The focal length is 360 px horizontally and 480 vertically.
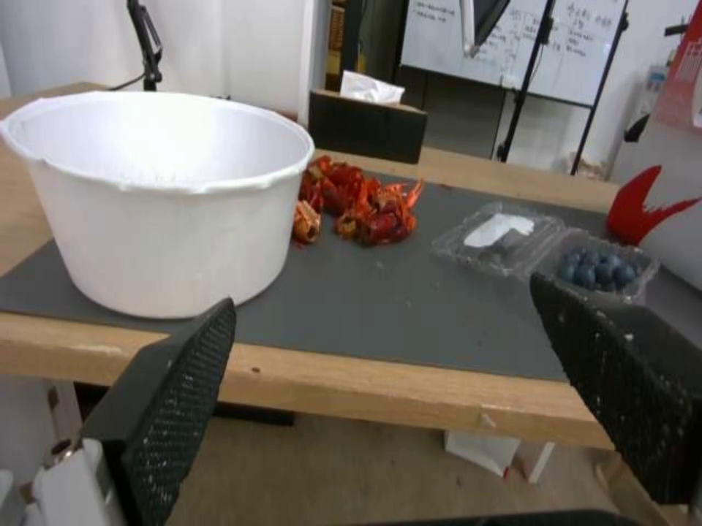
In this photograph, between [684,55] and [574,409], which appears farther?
[684,55]

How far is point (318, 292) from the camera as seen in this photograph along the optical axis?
335 millimetres

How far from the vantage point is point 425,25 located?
2.36 m

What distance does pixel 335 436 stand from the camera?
49.05 inches

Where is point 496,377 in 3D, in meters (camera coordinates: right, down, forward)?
(0.121, 0.071, 0.295)

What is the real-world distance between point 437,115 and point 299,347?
292.0 cm

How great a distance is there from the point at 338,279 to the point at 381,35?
2.70 meters

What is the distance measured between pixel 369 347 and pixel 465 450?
111.4 cm

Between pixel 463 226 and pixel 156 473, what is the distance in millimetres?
481

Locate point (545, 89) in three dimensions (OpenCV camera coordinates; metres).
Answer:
(1.395, -0.945, 2.540)

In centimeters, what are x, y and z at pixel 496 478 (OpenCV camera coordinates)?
(50.2, 56.0, 121.7)

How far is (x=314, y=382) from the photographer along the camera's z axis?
253mm

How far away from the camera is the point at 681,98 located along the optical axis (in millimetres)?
499

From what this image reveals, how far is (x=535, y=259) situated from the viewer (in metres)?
0.43

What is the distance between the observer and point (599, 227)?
2.006 feet

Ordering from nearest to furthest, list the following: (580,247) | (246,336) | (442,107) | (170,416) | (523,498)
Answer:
(170,416), (246,336), (580,247), (523,498), (442,107)

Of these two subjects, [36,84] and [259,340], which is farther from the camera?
[36,84]

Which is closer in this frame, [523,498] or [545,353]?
[545,353]

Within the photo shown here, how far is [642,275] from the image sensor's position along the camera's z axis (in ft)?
1.35

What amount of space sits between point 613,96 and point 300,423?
288.9 centimetres

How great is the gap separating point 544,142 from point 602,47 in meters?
0.66

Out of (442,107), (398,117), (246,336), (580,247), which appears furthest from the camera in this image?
(442,107)

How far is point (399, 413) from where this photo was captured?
10.41 inches
